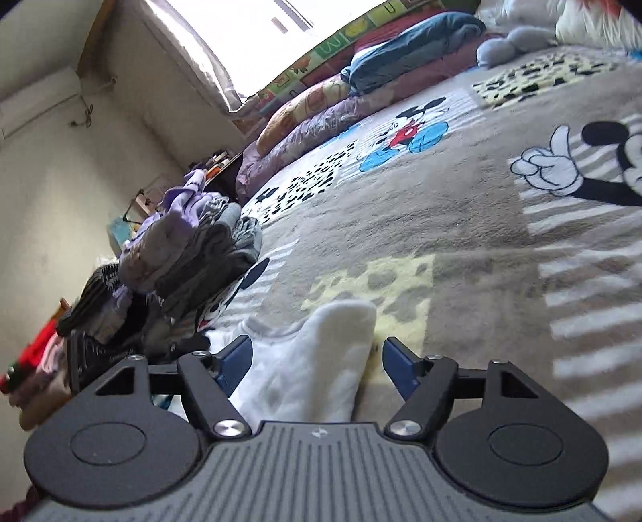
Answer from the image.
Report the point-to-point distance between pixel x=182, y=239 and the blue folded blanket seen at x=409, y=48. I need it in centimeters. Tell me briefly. About 97.8 cm.
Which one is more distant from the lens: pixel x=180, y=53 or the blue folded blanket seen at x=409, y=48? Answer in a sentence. Pixel x=180, y=53, it's more distant.
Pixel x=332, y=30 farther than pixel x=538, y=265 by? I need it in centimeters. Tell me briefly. 102.1 cm more distance.
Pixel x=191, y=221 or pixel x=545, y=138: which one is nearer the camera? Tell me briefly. pixel x=545, y=138
